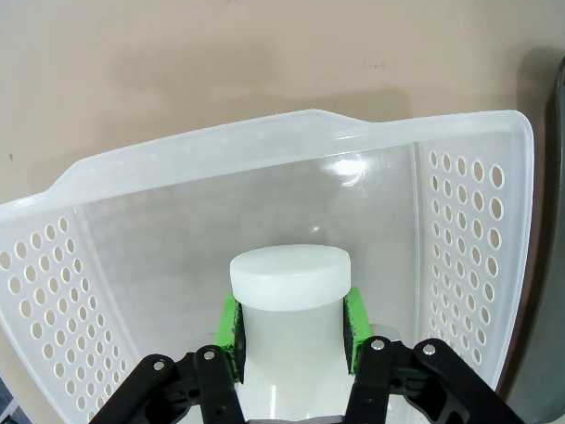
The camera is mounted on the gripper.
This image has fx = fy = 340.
Tell me the distance from the viewpoint to the point at (429, 330). I need it in centimeters. No need to be exact. -> about 18 cm
Tell me the distance from the viewpoint to the point at (438, 163). I need it in centimeters. No need to be exact. -> about 14 cm
Tell me the distance from the viewpoint to the point at (287, 239). I need it in centimeters. No need to be exact. -> about 17 cm
Tell me the distance from the viewpoint to the point at (414, 375). I need it in centimeters. No need to be exact. -> about 10 cm
Tell me the distance from the viewpoint to the point at (72, 147). I need it in centimeters. No need to be exact. -> about 15 cm
